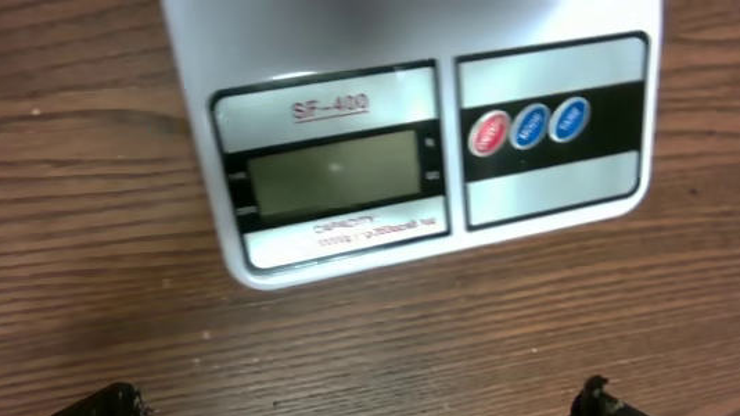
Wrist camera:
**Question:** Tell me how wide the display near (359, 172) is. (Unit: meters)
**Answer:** 0.020 m

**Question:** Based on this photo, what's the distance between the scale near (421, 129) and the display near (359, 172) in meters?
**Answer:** 0.024 m

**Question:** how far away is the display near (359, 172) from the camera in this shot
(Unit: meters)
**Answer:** 0.141 m

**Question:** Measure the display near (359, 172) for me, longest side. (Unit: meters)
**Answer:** 0.052 m

